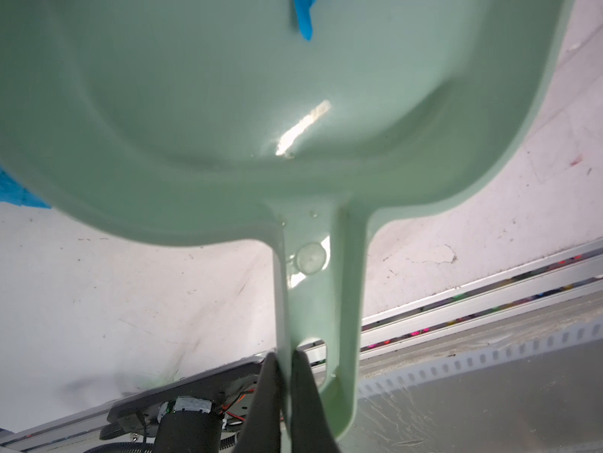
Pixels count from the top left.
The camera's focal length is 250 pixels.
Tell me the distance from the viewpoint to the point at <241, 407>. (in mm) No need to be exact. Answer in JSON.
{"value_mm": 259}

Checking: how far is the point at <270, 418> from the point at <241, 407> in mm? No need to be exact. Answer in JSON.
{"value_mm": 238}

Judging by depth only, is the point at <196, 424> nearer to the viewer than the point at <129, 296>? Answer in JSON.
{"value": false}

